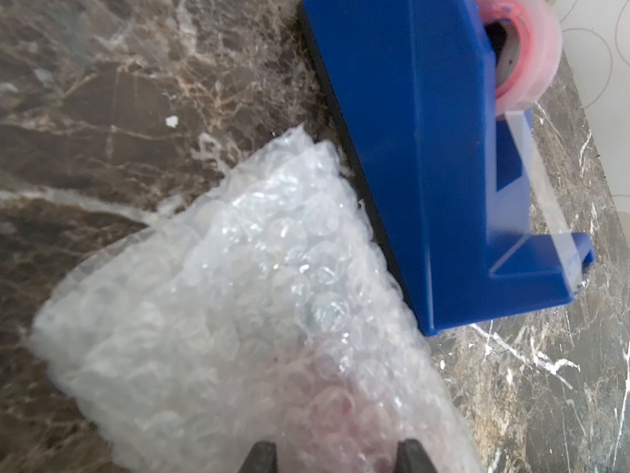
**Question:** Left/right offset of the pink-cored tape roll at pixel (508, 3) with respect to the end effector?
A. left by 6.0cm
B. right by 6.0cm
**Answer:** B.

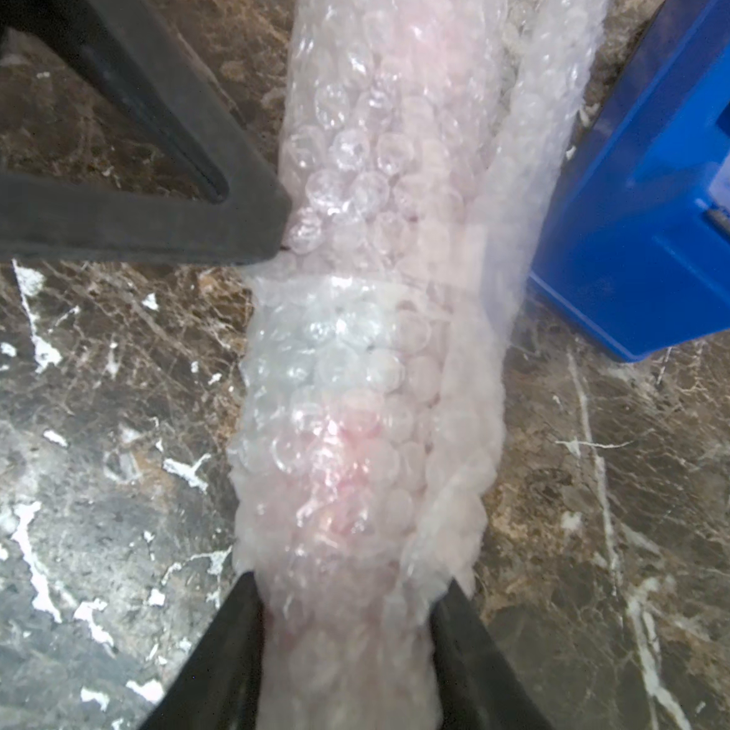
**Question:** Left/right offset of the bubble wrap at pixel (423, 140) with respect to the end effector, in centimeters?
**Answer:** right by 1.7cm

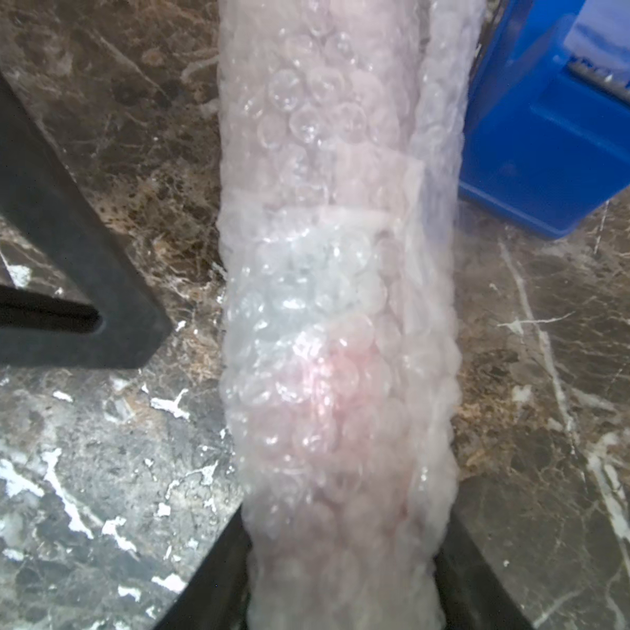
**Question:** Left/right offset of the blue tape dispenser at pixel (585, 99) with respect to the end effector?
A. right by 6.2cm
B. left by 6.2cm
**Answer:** A.

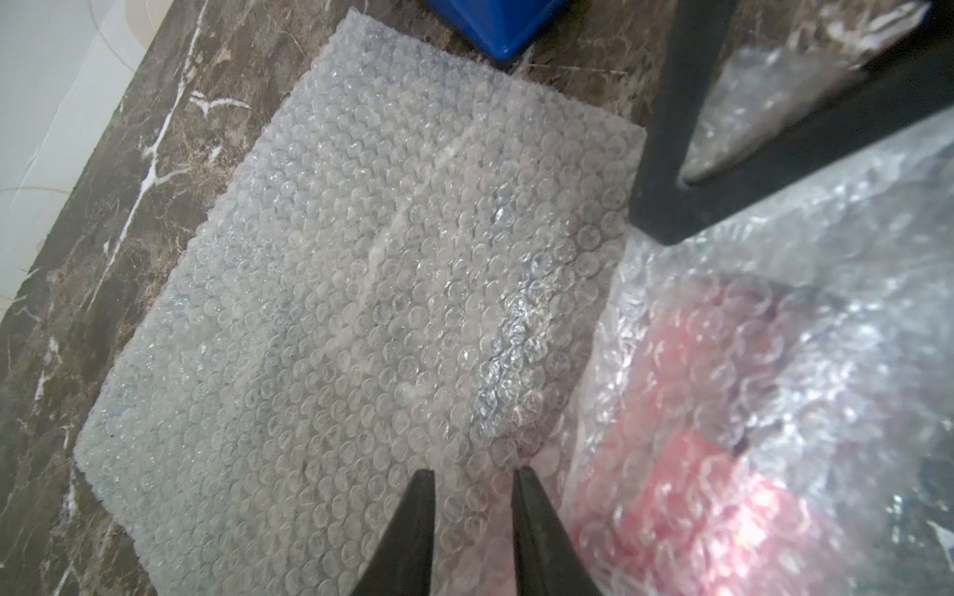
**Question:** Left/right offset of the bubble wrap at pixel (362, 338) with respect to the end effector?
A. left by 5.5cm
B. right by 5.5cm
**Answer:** A.

